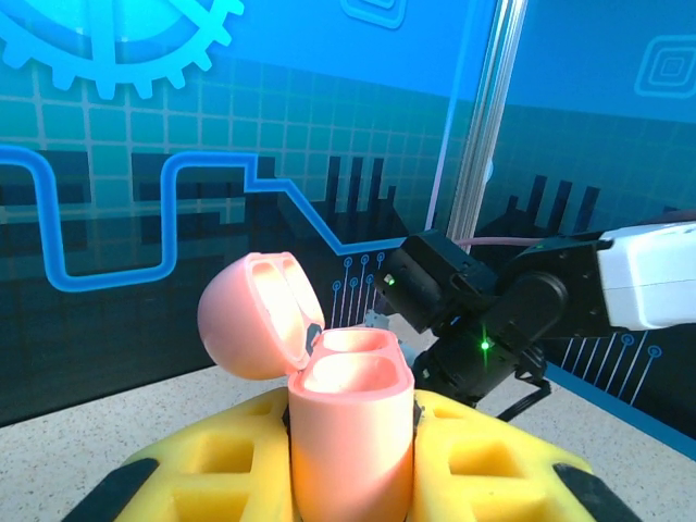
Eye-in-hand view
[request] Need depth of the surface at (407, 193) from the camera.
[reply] Roughly 73.4 cm from the viewpoint.
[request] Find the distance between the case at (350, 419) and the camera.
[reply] About 6.1 cm from the camera.
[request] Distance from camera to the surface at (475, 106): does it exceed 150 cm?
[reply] no
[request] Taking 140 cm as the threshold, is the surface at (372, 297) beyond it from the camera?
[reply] no
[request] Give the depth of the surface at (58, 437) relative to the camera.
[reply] 44.5 cm.
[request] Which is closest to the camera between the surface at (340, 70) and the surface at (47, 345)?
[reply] Should be the surface at (47, 345).
